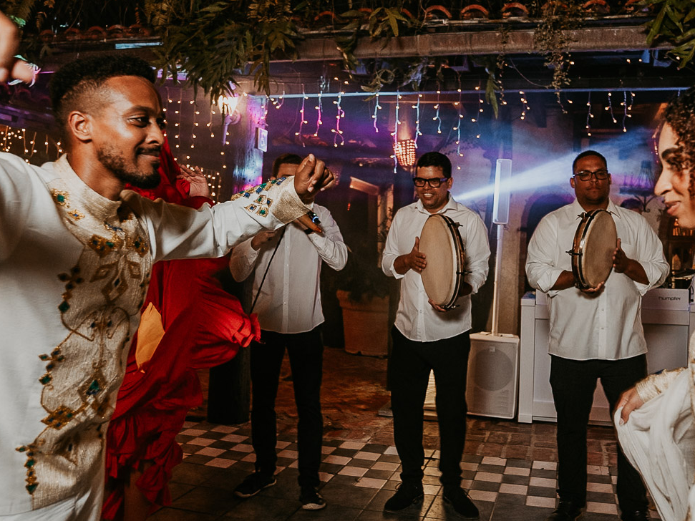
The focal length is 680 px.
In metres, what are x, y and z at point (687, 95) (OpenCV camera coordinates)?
(0.82, -0.40, 1.55)

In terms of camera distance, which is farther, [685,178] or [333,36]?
[333,36]

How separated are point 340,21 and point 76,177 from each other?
3.40m

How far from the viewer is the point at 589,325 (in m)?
4.18

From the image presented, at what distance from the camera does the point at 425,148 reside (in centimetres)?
940

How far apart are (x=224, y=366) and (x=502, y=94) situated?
4.43 metres

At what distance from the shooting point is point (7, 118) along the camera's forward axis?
8255 millimetres

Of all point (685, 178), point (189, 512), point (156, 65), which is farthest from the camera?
point (156, 65)

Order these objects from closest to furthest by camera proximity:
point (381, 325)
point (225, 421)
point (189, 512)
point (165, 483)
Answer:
point (165, 483) → point (189, 512) → point (225, 421) → point (381, 325)

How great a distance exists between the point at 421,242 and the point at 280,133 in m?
6.17

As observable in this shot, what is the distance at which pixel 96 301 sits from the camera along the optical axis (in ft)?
6.10

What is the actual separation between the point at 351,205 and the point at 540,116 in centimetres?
410

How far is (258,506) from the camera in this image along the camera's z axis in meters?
4.39

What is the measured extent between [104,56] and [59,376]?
897mm

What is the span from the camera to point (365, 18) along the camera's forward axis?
4.79 meters

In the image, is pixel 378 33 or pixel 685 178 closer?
pixel 685 178

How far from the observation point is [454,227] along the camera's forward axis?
437 cm

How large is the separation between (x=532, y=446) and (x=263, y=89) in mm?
3624

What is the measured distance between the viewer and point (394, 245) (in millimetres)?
4786

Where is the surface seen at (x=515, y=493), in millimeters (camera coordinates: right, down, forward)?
(1143, 1562, 4619)

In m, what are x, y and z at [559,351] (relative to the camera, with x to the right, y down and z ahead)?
(1.36, 0.57, 4.29)

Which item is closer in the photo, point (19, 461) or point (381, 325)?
point (19, 461)

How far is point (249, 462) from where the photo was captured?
5.22m
